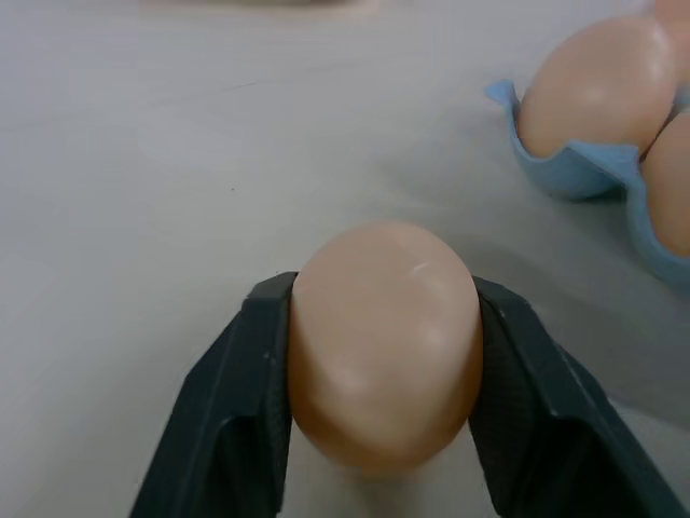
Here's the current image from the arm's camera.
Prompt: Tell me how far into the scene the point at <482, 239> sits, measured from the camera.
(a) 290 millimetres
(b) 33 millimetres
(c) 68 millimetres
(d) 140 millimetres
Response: d

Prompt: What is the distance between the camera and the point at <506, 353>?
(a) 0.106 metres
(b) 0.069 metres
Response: b

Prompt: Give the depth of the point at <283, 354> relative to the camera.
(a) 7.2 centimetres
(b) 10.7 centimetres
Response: a

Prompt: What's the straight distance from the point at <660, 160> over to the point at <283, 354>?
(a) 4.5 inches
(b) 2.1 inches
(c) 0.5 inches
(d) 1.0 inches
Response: a

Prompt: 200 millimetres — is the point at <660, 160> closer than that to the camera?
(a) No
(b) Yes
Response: b

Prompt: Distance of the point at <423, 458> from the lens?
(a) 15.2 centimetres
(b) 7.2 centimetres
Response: b

